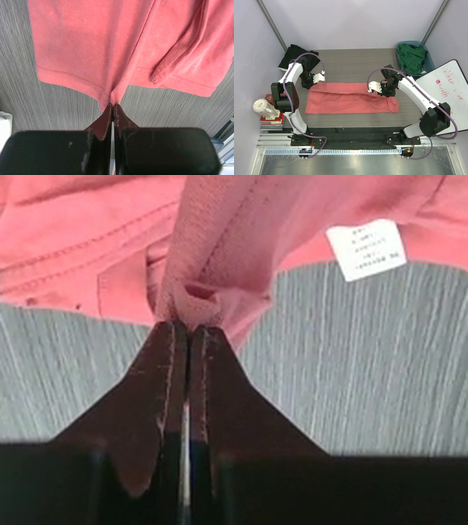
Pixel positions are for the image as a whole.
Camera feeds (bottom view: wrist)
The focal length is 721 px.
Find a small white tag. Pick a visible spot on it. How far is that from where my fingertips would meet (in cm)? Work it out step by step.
Where the fingertips would meet: at (191, 334), depth ≈ 14.9 cm
Small white tag: at (366, 249), depth ≈ 27.7 cm
Ahead = object depth - fingertip depth = 27.7 - 14.9 = 12.8 cm
Right of the fingertips ≈ 6.5 cm
Down from the fingertips ≈ -1.7 cm
Distance = √(ahead² + right² + down²) = √(12.8² + 6.5² + (-1.7)²) = 14.5 cm
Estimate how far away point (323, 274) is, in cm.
30.1
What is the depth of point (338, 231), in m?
0.27
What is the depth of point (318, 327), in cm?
32.1
